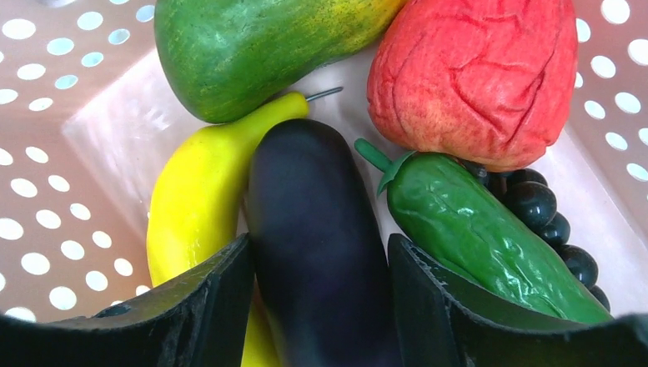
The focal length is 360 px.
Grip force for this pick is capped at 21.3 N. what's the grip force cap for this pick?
The grip force is capped at 21.3 N.
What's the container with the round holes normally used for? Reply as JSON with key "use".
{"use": "holding and carrying items"}
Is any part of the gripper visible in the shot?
Yes, its black fingers show along the bottom edge.
How far are the eggplant at (x=312, y=197) and the pink basket at (x=28, y=155) from each other?
Approx. 4.8 in
How far away does the spot at (x=257, y=212) sit from the point where this was shot?
Approx. 5.1 in
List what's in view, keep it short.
eggplant, green pepper, yellow curved item, green-yellow item, wrinkled red item, dark round beads, holed basket, black gripper fingers
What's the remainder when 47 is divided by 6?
The remainder is 5, since 6 times 7 is 42.
